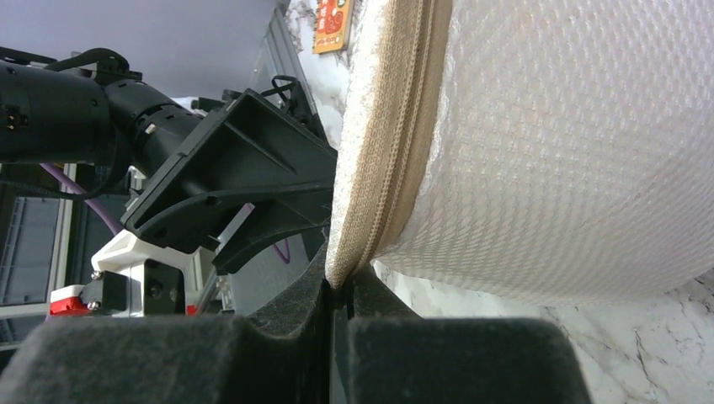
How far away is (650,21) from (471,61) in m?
0.050

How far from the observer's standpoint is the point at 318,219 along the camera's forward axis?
0.241m

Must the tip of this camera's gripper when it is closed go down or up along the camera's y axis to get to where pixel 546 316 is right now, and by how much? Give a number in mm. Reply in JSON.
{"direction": "down", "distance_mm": 57}

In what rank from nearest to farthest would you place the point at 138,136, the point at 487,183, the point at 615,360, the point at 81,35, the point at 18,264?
the point at 487,183, the point at 615,360, the point at 138,136, the point at 81,35, the point at 18,264

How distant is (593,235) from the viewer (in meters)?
0.108

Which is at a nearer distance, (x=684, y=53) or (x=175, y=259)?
(x=684, y=53)

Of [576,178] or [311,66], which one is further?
[311,66]

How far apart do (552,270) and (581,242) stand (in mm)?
14

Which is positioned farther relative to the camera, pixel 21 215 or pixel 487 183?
pixel 21 215

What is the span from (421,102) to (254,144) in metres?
0.144

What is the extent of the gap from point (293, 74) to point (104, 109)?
400mm

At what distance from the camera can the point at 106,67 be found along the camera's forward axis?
271 mm

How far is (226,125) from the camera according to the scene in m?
0.200

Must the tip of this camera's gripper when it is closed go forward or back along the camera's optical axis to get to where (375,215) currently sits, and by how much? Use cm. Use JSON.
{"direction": "back", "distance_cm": 6.2}

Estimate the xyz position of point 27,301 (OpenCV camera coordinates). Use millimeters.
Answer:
(-1862, 545, 2022)

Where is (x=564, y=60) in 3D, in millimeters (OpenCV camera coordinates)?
(50, -35, 88)

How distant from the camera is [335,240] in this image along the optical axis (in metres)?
0.094

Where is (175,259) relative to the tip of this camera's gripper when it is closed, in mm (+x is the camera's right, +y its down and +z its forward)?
(-112, 17, 85)

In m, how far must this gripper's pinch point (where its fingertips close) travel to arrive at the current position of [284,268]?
0.468

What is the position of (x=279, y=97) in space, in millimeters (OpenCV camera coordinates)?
(-133, -178, 606)

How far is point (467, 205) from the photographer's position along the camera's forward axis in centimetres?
9.4

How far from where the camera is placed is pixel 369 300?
0.087m

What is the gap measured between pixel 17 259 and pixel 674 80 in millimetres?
2836

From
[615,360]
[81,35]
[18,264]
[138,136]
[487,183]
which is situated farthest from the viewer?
[18,264]

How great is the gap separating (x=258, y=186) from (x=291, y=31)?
49.6 centimetres

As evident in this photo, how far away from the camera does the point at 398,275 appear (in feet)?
1.202

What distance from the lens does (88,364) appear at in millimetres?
31
